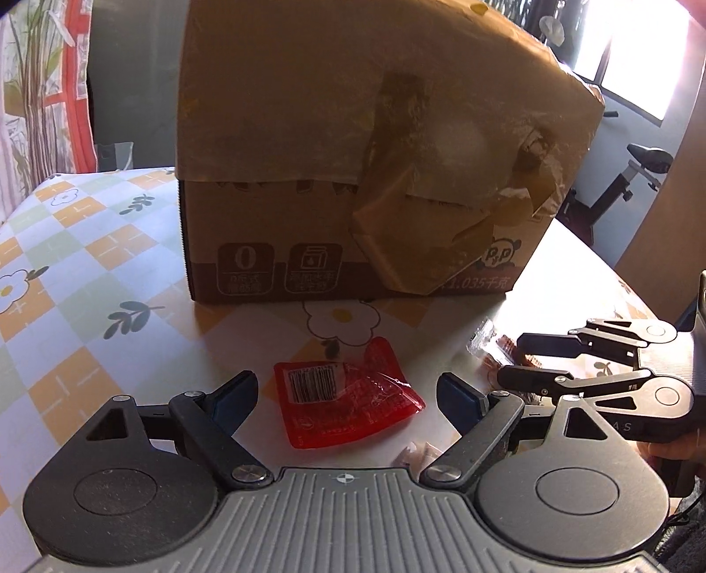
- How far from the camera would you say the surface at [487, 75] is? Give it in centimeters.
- Somewhere near 14.3 centimeters.
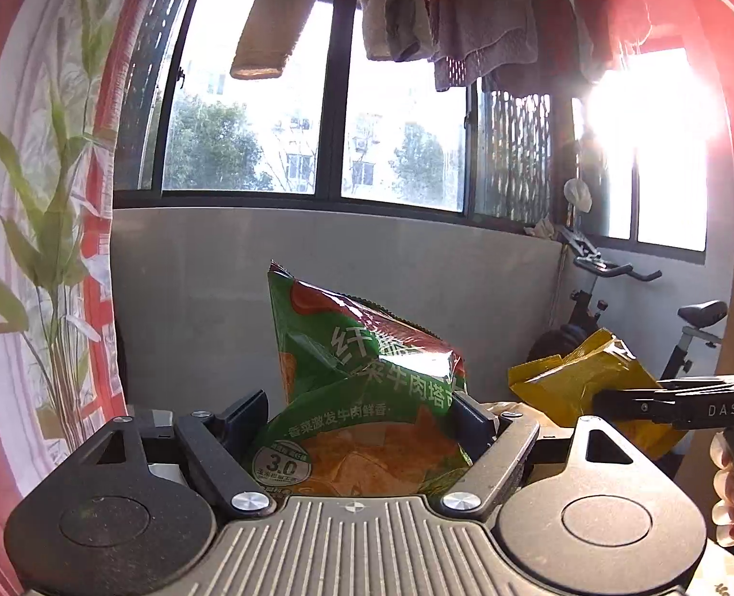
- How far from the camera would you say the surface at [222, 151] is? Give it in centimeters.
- Somewhere near 131.7 centimeters.
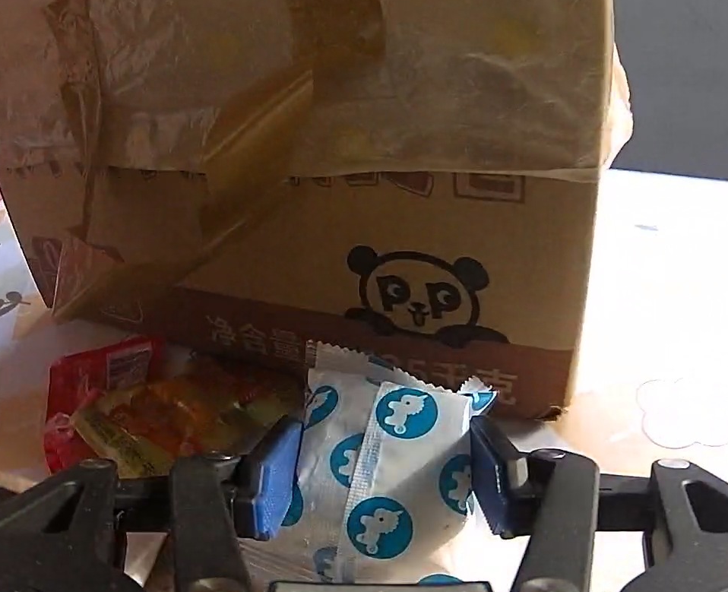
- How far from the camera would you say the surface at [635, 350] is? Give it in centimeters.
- Somewhere near 21.9 centimeters.
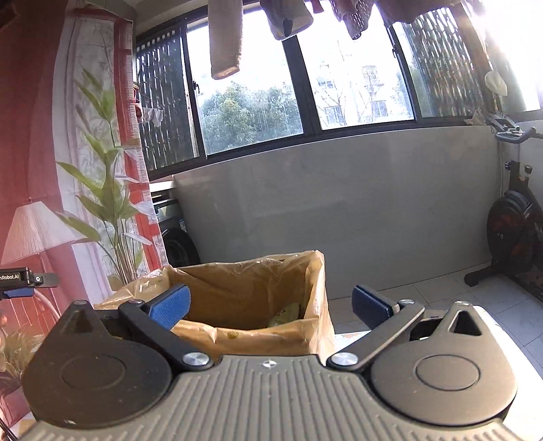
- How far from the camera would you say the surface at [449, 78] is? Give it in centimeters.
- Somewhere near 127.0 centimeters.
